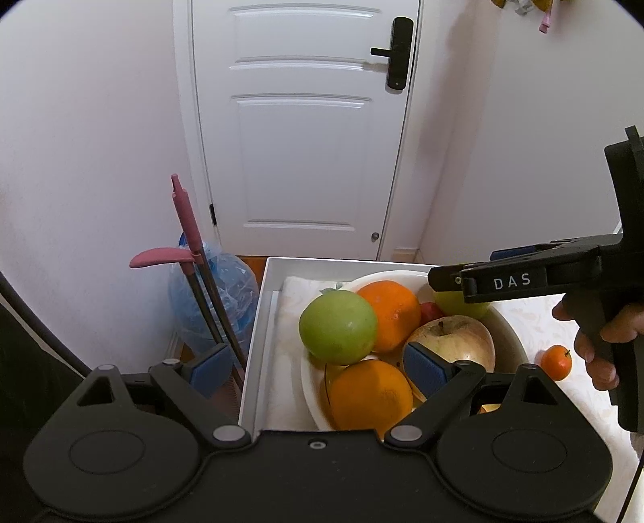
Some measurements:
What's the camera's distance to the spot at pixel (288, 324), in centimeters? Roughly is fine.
26 centimeters.
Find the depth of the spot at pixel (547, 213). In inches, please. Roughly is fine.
20 inches.
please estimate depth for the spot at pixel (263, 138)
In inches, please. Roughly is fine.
40 inches.
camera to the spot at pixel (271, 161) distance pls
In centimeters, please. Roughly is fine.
109 centimeters.
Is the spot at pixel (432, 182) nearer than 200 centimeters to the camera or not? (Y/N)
Y.
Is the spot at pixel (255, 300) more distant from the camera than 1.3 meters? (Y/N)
N.
